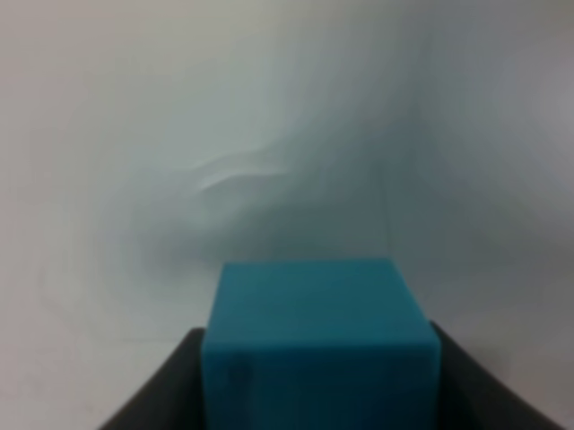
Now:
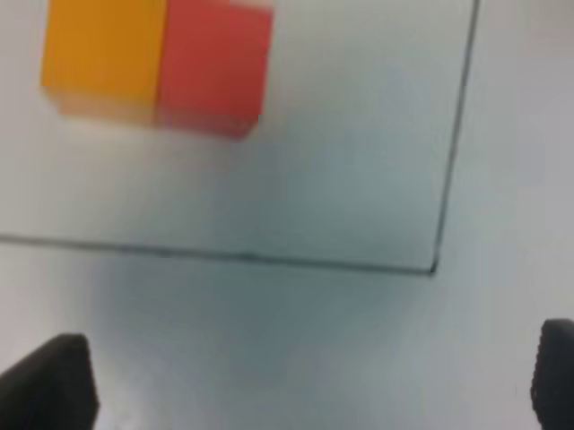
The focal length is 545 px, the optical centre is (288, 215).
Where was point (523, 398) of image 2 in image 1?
out of view
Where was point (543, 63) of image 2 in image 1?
out of view
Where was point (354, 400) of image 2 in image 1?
out of view
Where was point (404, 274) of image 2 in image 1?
out of view
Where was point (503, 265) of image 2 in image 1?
out of view
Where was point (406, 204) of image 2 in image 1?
out of view
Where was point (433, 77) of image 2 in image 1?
out of view
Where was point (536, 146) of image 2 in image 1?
out of view
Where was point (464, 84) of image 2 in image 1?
out of view
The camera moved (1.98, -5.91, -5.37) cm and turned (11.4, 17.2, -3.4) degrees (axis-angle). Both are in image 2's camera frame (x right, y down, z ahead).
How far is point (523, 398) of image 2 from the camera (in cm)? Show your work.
Match in image 1: out of view, so can't triangulate
Depth by eye ≈ 27.2 cm
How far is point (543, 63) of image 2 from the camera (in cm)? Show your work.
Match in image 1: out of view, so can't triangulate
Depth by eye ≈ 27.6 cm
